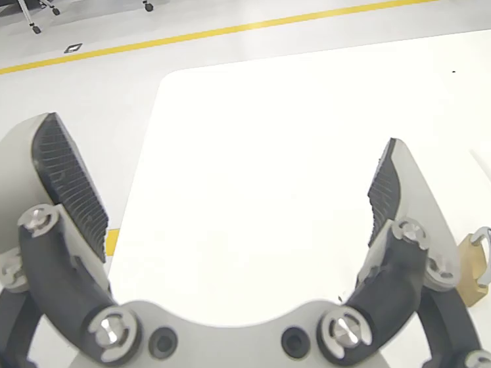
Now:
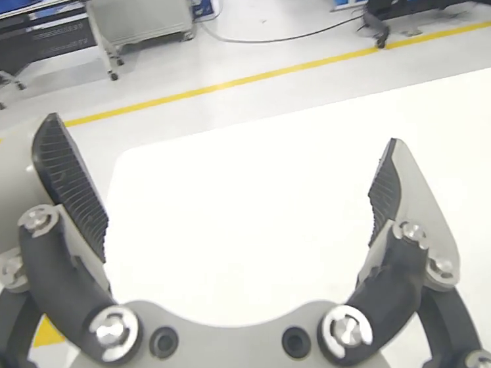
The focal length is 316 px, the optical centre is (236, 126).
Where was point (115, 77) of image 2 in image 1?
[150, 8]
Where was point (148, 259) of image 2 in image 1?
[195, 189]
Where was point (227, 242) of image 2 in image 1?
[286, 180]
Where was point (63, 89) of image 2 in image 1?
[97, 16]
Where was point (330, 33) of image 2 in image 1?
out of view
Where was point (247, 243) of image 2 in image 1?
[309, 183]
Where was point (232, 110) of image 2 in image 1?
[270, 51]
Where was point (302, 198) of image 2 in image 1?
[375, 141]
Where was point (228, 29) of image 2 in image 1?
out of view
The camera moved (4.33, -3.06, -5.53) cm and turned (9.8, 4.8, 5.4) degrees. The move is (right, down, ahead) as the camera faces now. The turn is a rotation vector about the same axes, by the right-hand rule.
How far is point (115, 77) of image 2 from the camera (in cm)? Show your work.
Match in image 1: (150, 8)
Lens distortion: small
Without the rotation = (150, 8) rotated by (-9.8, -4.8, -5.4) degrees = (117, 74)
Disparity in y = 74 − 77 = -3 px, too small to triangulate
Estimated depth ≈ 273.6 cm
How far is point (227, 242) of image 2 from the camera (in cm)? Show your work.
Match in image 1: (286, 180)
Lens distortion: small
Without the rotation = (286, 180) rotated by (-9.8, -4.8, -5.4) degrees = (268, 233)
Disparity in x = 268 − 227 = 41 px
Pixels from centre = 268 − 236 = 32 px
Depth = (focal length × move right − pixels from centre × move ahead) / disparity = (316 × 4.33 − 32 × (-5.53)) / 41 = (1368.28 − (-176.96)) / 41 = 1545.24 / 41 = 37.7 cm
